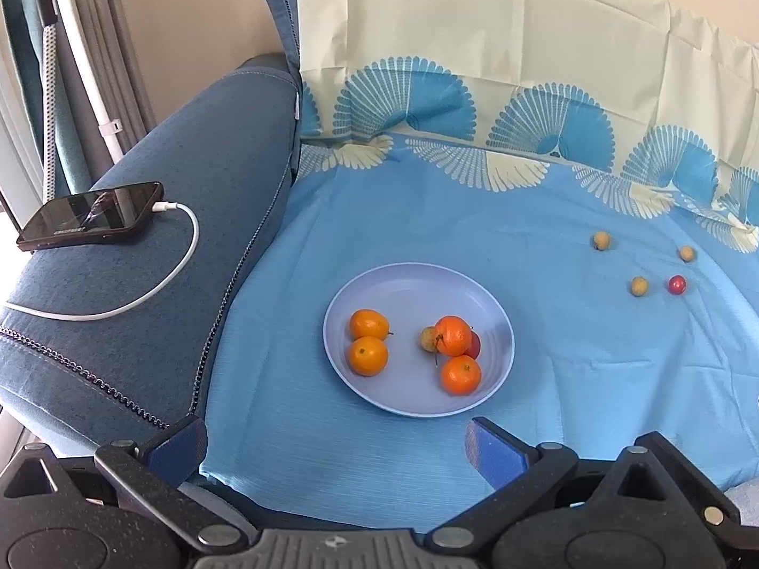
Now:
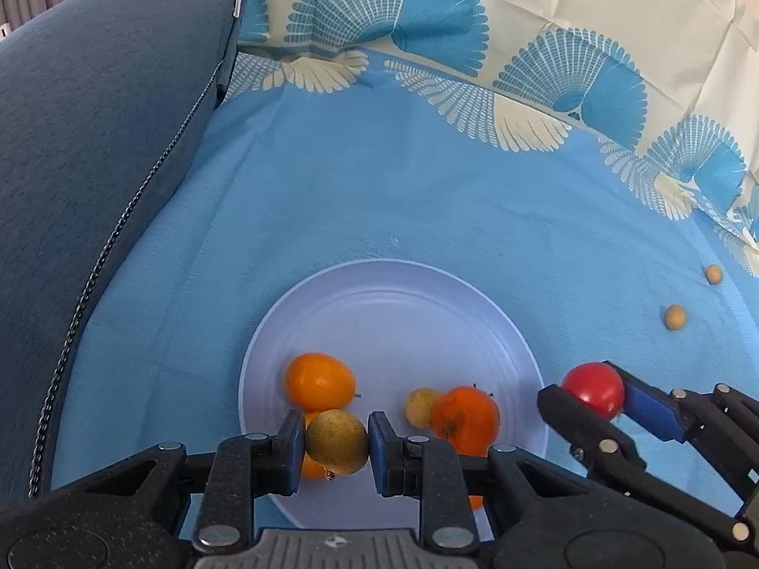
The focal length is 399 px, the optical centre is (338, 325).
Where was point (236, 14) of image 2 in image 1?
[297, 117]
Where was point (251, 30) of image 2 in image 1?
[309, 128]
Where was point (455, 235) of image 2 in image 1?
[456, 251]
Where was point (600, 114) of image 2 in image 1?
[575, 148]
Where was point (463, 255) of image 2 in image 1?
[461, 262]
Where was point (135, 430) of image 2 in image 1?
[262, 357]
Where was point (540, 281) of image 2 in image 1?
[518, 273]
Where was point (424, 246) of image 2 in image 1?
[434, 259]
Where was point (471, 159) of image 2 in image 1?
[469, 202]
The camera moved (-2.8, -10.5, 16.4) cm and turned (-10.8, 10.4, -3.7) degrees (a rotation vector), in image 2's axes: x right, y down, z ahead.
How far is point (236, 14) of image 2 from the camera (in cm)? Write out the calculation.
Match in image 1: (297, 117)
Lens distortion: too large to triangulate
Estimated depth ≈ 34.6 cm
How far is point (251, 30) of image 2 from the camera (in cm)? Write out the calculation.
Match in image 1: (309, 128)
Lens distortion: too large to triangulate
Estimated depth ≈ 37.6 cm
